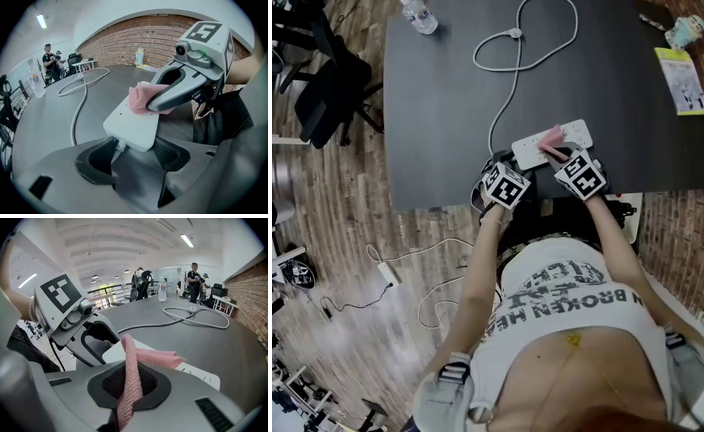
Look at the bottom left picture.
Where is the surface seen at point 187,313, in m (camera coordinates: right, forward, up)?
(0.299, 0.315, 0.066)

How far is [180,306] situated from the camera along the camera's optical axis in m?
0.413

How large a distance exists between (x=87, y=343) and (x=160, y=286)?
0.613m

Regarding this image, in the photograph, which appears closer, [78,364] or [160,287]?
[78,364]

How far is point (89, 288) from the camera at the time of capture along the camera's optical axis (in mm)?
4414

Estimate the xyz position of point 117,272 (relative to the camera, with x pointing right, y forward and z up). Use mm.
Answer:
(-1212, 4258, 4036)

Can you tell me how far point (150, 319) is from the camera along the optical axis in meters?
0.299

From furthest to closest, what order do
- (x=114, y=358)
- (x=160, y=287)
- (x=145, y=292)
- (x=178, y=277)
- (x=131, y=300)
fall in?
(x=178, y=277) → (x=131, y=300) → (x=145, y=292) → (x=160, y=287) → (x=114, y=358)

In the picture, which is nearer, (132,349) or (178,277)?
(132,349)

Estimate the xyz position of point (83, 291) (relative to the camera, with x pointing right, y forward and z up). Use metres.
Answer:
(-0.099, 0.104, 0.068)

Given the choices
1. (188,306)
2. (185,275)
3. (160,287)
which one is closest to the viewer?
(188,306)

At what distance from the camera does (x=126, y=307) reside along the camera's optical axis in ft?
1.616

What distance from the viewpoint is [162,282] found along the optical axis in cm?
47.3

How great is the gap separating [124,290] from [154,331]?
3.269m

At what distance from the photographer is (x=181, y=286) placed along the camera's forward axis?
12.018ft

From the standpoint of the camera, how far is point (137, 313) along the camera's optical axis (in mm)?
376

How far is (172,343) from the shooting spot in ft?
0.562

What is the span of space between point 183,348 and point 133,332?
0.535 ft

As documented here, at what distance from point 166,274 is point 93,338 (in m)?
5.770

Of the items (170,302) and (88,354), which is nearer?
(88,354)

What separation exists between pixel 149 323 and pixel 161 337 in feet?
0.295

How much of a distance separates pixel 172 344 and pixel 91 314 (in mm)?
219

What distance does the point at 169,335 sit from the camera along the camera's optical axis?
201mm
